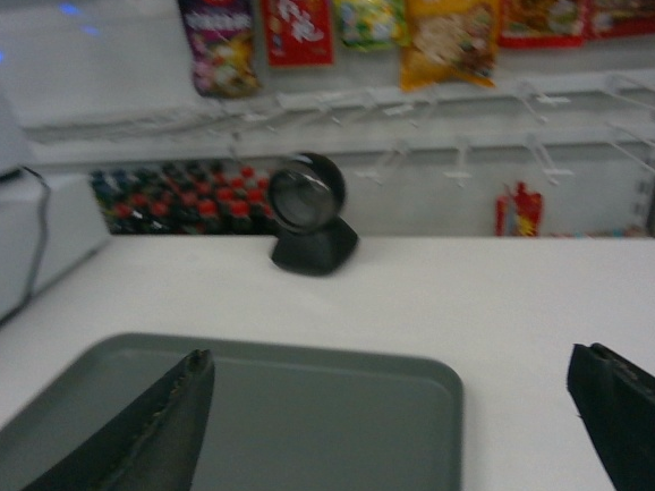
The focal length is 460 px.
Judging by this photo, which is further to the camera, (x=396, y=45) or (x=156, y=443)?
(x=396, y=45)

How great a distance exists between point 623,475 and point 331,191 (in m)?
0.439

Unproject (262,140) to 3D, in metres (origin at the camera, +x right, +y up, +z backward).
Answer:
(-0.152, 0.247, -1.078)

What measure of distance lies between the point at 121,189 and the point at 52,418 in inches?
32.47

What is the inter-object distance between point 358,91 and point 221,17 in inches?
11.97

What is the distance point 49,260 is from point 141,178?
0.557 m

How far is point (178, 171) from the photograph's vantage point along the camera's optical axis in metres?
1.096

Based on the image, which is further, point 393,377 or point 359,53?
point 359,53

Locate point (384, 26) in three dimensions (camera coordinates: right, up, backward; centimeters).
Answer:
(10.9, 41.4, -86.0)

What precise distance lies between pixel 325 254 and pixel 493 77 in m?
0.579

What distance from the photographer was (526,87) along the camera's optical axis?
0.867 m

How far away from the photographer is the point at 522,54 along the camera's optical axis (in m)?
0.853

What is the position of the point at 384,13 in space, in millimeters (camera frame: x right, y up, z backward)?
(107, 432, -845)

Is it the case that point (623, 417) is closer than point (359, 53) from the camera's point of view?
Yes

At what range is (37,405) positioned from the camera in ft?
1.294

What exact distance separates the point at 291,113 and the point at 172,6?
12.77 inches

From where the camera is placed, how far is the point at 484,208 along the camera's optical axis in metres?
1.009

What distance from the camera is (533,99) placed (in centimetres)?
88.7

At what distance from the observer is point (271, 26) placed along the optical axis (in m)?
0.917

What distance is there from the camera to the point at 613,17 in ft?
2.542

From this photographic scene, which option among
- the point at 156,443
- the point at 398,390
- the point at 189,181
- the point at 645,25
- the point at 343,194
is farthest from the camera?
the point at 189,181

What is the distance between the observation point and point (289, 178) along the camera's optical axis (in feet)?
1.723

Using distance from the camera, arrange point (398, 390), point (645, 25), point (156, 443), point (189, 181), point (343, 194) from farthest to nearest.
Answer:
point (189, 181)
point (645, 25)
point (343, 194)
point (398, 390)
point (156, 443)
